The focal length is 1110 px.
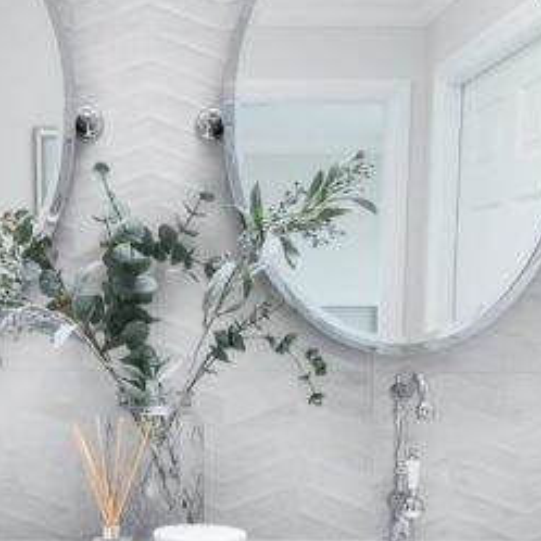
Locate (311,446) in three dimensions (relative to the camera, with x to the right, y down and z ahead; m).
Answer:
(0.07, 0.32, 2.02)

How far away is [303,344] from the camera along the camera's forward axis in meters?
2.02

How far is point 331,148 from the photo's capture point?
200 centimetres

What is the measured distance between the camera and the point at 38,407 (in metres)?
1.96

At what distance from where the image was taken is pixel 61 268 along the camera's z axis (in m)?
1.98

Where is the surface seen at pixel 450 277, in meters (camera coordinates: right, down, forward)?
(0.32, 0.01, 2.02)

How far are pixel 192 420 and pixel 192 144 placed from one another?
0.51 m

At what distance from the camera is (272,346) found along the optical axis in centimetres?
199

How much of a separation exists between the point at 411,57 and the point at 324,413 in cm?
65

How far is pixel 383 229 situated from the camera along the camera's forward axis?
2007 mm

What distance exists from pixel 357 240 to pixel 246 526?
549mm

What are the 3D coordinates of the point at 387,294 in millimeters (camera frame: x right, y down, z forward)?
(204, 44, 2004)

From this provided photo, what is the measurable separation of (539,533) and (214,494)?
59cm

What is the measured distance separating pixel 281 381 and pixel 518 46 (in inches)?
28.5

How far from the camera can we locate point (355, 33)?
2005 millimetres

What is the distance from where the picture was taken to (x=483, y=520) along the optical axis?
206 centimetres

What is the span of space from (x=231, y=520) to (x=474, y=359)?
0.53 meters

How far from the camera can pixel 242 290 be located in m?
2.01
